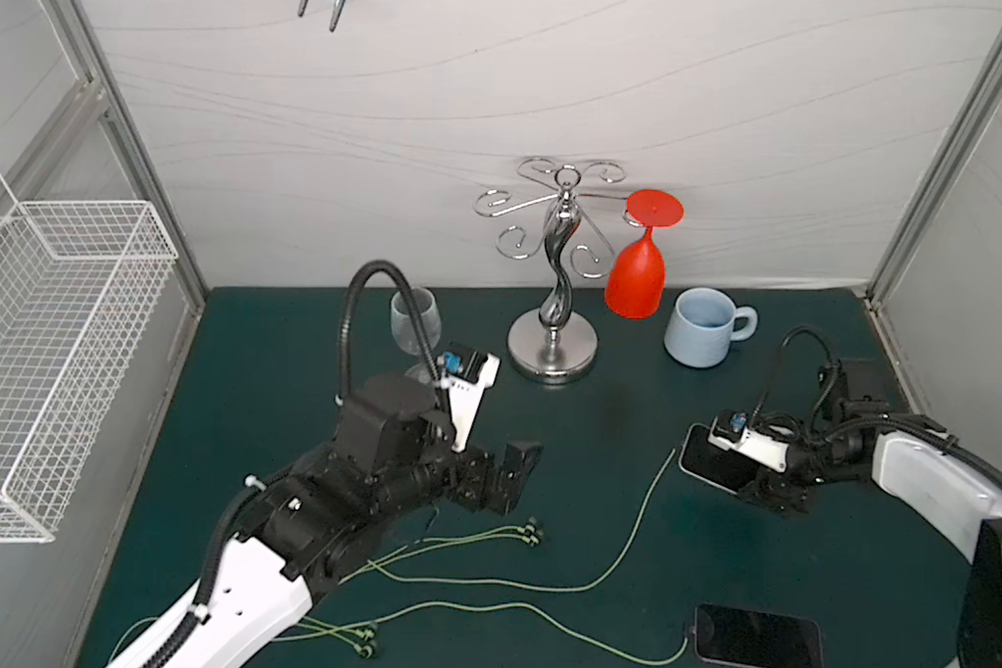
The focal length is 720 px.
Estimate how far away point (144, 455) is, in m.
1.021
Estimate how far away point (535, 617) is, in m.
0.886
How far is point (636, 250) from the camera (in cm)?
98.4
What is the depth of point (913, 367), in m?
1.199
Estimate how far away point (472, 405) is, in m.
0.644
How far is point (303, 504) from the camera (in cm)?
52.4
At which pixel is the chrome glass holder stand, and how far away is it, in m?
(557, 346), 1.158 m
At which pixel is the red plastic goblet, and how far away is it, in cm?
(637, 272), 99.3 cm
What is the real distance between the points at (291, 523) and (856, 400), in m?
0.574
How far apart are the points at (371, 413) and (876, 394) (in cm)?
53.3
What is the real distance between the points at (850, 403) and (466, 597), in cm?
51.1
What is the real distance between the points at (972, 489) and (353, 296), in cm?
49.4
